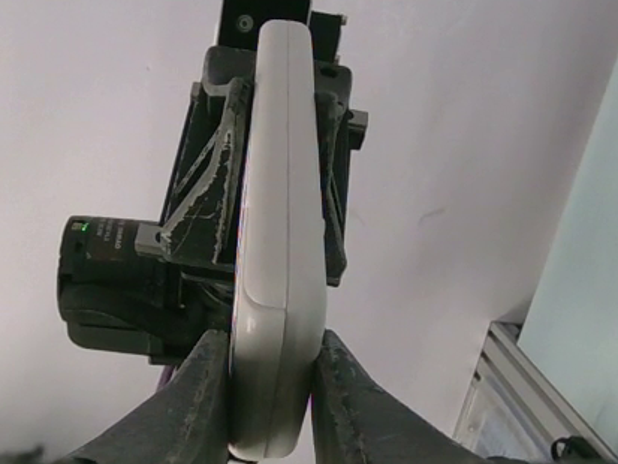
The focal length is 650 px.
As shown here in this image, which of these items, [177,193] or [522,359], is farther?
[522,359]

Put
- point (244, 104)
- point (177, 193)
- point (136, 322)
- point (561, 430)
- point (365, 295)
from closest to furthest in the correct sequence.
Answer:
point (244, 104) < point (177, 193) < point (136, 322) < point (561, 430) < point (365, 295)

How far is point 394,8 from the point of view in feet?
2.171

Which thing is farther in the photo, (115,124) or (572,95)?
(572,95)

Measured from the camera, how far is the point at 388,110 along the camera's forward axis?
695mm

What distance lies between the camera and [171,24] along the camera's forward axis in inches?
25.04

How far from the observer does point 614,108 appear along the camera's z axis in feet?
2.073

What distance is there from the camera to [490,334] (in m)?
0.795

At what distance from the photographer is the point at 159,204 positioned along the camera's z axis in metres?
0.692

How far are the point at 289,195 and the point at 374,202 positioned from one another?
60.0cm

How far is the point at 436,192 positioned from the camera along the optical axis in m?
0.733

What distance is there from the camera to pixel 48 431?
0.766 meters

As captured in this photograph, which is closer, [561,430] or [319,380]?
[319,380]

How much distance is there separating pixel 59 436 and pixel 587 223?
0.651m

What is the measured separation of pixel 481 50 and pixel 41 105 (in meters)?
0.455

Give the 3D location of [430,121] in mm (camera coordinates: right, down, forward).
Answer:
(129, -117, 706)

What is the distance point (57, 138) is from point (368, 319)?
405 mm

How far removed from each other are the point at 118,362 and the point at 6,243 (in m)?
0.188

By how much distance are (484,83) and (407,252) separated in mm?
201

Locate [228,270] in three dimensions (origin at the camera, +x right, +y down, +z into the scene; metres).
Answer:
(-0.029, 0.014, 0.230)

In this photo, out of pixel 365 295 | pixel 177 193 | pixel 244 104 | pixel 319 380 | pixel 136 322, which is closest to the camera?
pixel 319 380

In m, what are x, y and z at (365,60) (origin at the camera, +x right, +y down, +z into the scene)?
(0.057, -0.175, 0.675)

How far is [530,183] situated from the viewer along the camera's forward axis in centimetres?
74.5
